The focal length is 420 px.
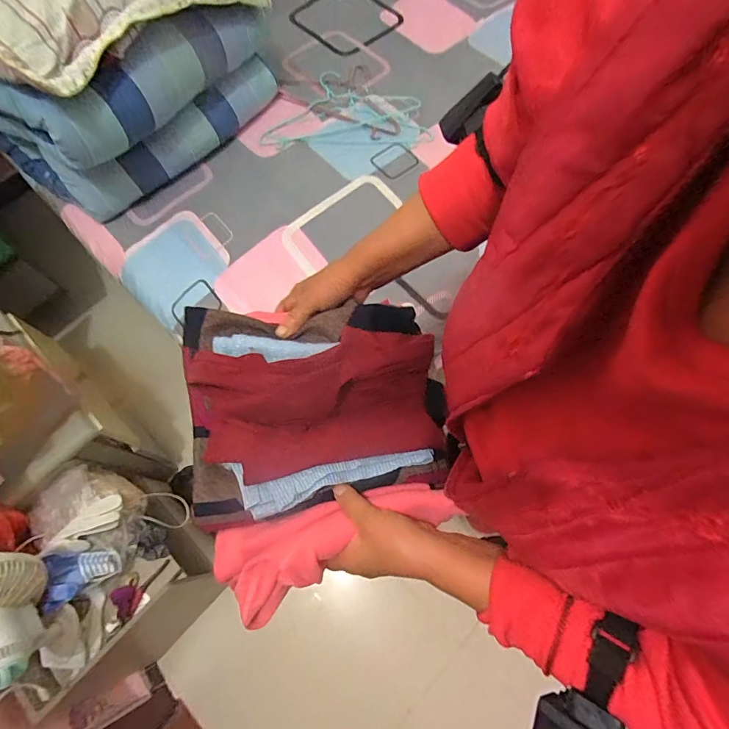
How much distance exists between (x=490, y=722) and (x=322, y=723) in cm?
46.3

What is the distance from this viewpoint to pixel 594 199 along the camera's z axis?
0.192 metres

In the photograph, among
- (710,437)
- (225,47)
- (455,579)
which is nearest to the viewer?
(710,437)

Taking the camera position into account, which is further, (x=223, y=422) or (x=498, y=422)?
(x=223, y=422)

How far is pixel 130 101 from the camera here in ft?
2.913

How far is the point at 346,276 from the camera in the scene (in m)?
0.466

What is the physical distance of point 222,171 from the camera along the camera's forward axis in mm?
1096

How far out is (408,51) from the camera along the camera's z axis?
1246mm

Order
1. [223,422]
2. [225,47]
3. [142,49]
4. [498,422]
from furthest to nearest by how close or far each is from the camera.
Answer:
[225,47] > [142,49] > [223,422] > [498,422]

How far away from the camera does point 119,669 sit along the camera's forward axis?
105.5 centimetres

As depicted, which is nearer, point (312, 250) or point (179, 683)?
point (312, 250)

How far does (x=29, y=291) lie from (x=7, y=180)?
405 millimetres

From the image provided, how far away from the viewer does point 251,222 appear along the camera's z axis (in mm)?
1037

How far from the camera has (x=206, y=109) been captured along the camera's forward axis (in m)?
1.048

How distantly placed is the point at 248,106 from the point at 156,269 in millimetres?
524

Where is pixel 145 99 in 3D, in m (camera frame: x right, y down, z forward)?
(-0.471, -0.571, 0.914)

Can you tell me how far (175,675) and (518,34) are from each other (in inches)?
57.25

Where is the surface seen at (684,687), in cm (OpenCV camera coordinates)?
(19.8, 20.0, 26.3)

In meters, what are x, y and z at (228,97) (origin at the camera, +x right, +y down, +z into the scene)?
(-0.347, -0.680, 1.079)

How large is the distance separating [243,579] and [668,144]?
44.3 centimetres

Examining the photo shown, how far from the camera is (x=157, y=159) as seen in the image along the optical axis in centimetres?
100.7

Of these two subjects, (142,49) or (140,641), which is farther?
(140,641)

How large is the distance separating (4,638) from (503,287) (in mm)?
867
